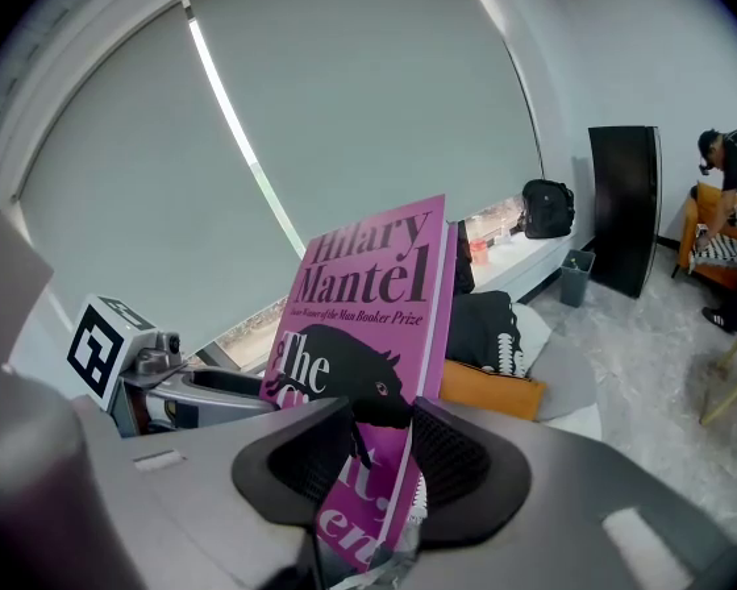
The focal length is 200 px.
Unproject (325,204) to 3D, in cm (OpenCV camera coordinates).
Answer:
(-19.3, -40.2, 83.8)

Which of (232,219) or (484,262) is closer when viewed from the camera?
(232,219)

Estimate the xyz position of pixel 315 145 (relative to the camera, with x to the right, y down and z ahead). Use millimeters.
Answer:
(-234, -636, 724)

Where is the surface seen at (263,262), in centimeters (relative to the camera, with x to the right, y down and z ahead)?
(-48.3, -14.9, 86.0)

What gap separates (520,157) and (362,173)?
1.12m

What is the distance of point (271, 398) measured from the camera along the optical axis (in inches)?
6.07

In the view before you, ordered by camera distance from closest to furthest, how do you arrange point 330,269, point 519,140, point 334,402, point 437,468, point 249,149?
1. point 437,468
2. point 334,402
3. point 330,269
4. point 249,149
5. point 519,140

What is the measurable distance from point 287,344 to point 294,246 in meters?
0.81

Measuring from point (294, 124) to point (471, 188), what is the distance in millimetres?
965

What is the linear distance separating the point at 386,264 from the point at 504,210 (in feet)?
4.96

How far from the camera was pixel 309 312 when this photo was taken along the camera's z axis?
0.15m

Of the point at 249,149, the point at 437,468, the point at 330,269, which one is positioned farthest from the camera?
the point at 249,149

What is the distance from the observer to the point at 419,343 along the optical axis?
0.11 meters

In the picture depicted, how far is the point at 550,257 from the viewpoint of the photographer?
1054 millimetres

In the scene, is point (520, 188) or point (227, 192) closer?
point (227, 192)

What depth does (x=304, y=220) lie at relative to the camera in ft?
2.76

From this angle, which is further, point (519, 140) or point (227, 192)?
point (519, 140)

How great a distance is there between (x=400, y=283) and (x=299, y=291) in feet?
0.32

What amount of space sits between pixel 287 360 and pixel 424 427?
4.65 inches

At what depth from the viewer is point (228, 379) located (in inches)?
7.30

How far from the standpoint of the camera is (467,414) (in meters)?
0.07

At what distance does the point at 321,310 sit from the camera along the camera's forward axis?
14.8 cm

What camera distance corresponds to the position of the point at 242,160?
2.204ft
